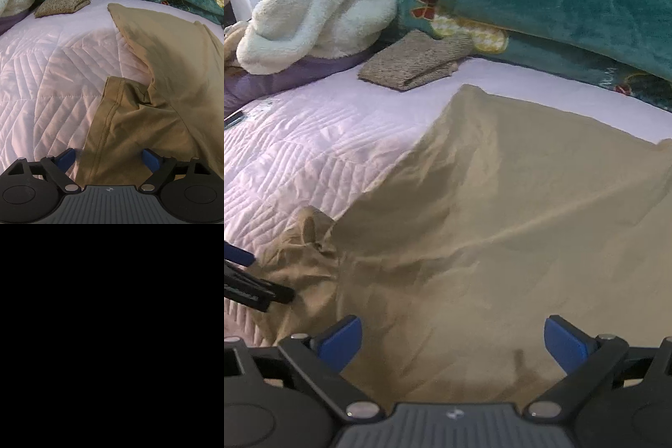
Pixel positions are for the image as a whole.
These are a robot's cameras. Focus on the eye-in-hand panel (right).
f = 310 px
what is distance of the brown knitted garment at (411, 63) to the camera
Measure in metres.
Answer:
About 0.572 metres.
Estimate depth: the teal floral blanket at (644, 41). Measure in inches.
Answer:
17.7 inches from the camera.
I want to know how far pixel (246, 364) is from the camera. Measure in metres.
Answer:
That's 0.064 metres.
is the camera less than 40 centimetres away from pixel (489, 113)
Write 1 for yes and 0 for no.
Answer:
0
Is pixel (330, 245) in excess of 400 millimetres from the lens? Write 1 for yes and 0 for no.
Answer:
0
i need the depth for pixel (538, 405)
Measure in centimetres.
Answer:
Pixel (538, 405) sits about 5.4 centimetres away.
